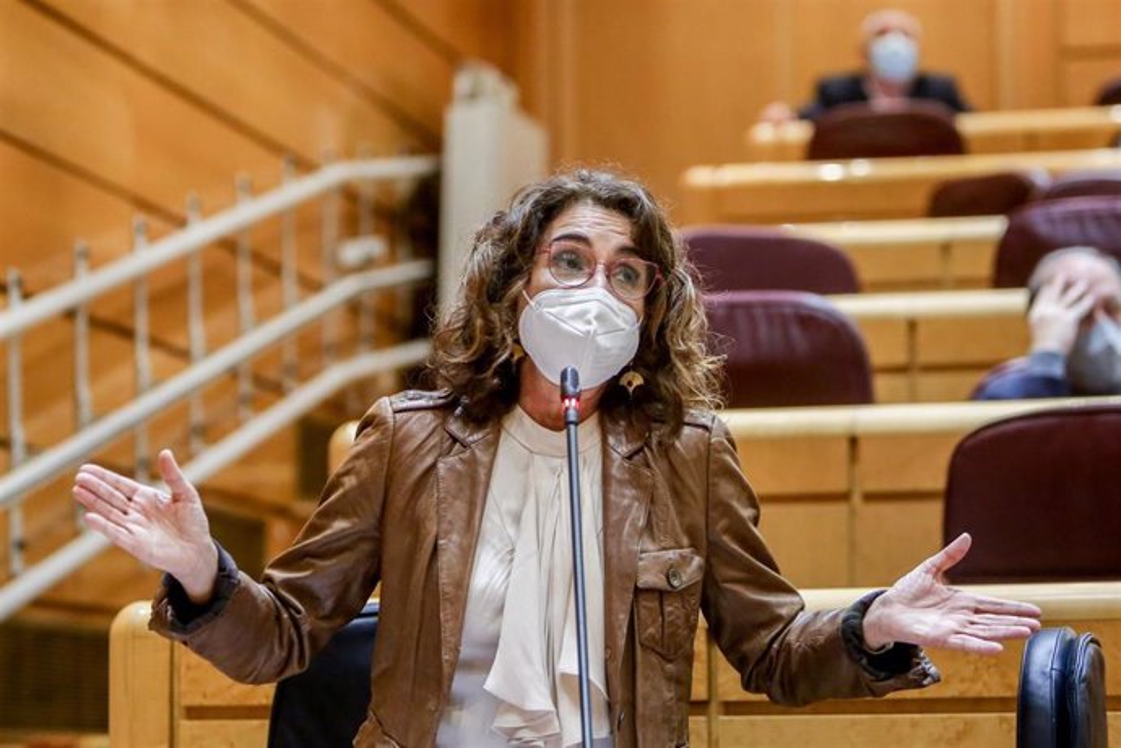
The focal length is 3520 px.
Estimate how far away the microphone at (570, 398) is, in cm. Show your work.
Edge pixels: (568, 366), (573, 427)
Actual span across the view: about 4.3 cm
Span in the image = sqrt((573 - 568)^2 + (427 - 366)^2) = 61 px
Depth = focal length * actual span / span in the image = 3520 * 4.3 / 61 = 248.1 cm
